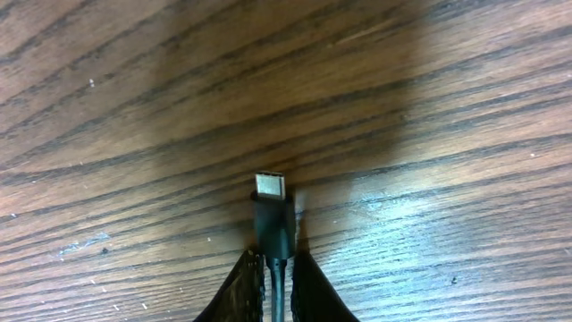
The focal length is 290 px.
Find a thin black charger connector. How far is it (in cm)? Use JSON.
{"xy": [274, 217], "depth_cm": 8.2}
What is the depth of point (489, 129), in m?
0.071
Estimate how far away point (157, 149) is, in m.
0.083
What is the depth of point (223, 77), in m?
0.072
